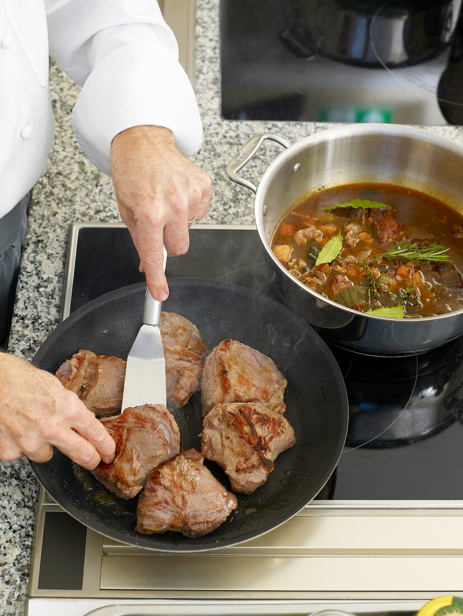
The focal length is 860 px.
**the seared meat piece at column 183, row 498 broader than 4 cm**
yes

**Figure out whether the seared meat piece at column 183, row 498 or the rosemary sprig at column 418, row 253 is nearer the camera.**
The seared meat piece is the nearer one.

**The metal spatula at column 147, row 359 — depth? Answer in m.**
Looks like 0.872 m.

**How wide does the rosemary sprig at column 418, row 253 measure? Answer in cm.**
roughly 2.2 cm

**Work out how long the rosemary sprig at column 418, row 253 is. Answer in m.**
Estimated 0.078 m.

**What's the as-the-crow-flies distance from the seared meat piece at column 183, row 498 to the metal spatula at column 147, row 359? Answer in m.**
Just about 0.160 m.

